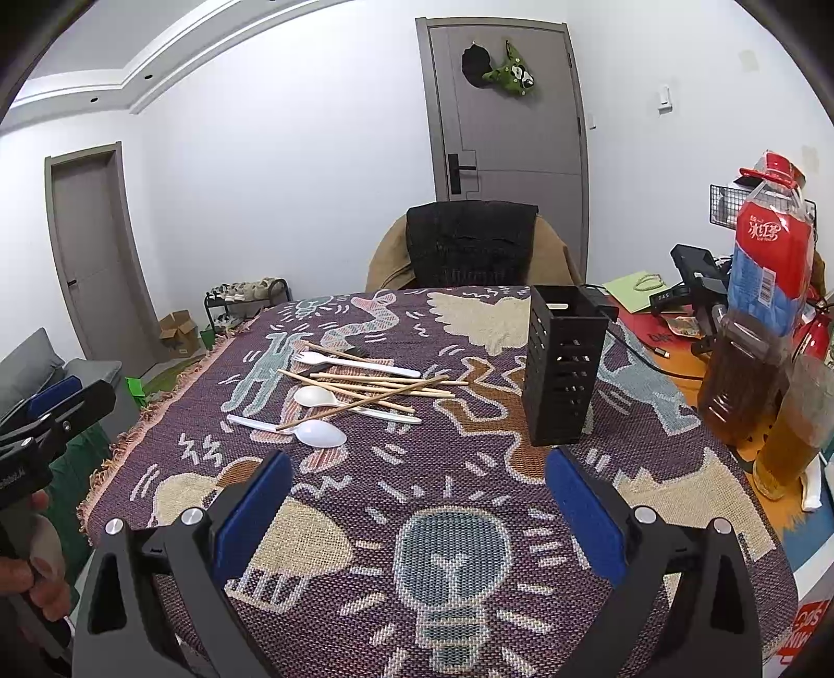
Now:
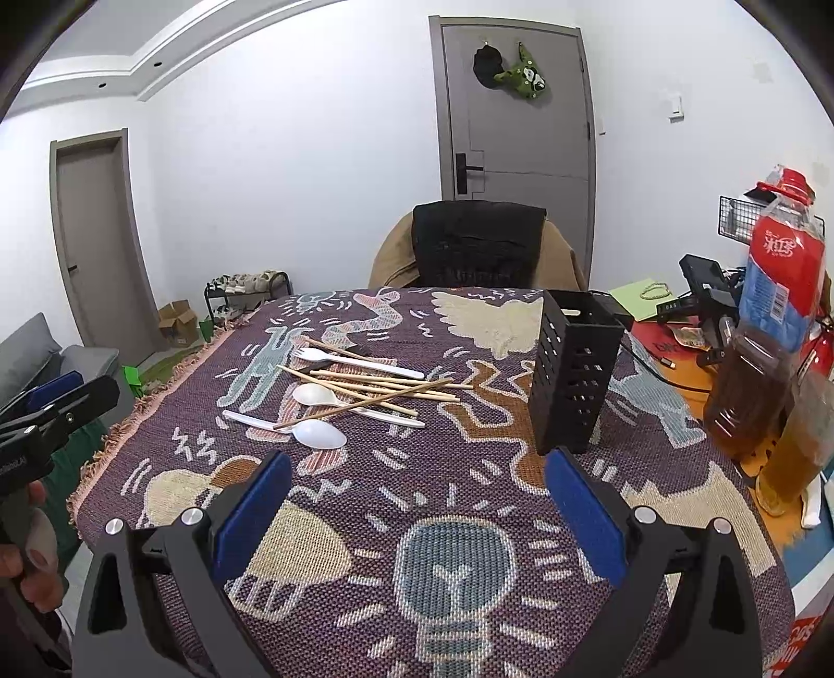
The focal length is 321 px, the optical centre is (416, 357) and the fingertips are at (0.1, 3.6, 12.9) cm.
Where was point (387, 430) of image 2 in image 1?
[385, 427]
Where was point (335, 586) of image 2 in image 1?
[338, 577]
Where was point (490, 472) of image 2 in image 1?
[485, 464]
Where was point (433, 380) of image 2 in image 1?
[429, 378]
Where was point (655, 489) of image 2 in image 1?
[649, 476]
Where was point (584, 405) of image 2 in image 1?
[575, 396]
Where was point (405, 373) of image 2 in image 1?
[402, 372]
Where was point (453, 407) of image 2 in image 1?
[449, 403]
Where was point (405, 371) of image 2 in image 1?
[402, 370]
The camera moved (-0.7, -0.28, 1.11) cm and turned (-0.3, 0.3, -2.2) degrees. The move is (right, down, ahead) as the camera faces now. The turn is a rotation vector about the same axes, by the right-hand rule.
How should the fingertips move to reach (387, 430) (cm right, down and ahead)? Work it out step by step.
Same point in image 1: (385, 427)
Lens distortion: small
Corrected for the turn = (385, 427) rotated by (0.3, -0.3, 2.2) degrees = (381, 424)
Shift in x = 381 - 387 = -6 px, too small to triangulate
Depth by eye: about 29.3 cm
Right of the camera = (x - centre x) * depth / focal length = (387 - 416) * 29.3 / 321 = -2.6 cm
Down from the camera = (y - centre y) * depth / focal length = (430 - 357) * 29.3 / 321 = 6.7 cm
Offset = (right, down, depth) - fingertips = (-2.6, 6.7, 29.3) - (0.1, 3.6, 12.9) = (-2.7, 3.1, 16.4) cm
Between the fingers? no
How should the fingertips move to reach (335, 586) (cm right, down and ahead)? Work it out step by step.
Same point in image 1: (338, 577)
Lens distortion: too large to triangulate
Depth by eye: about 16.2 cm
Right of the camera: about -5.2 cm
Down from the camera: about 14.6 cm
Offset = (right, down, depth) - fingertips = (-5.2, 14.6, 16.2) - (0.1, 3.6, 12.9) = (-5.3, 11.0, 3.3) cm
Between the fingers? no
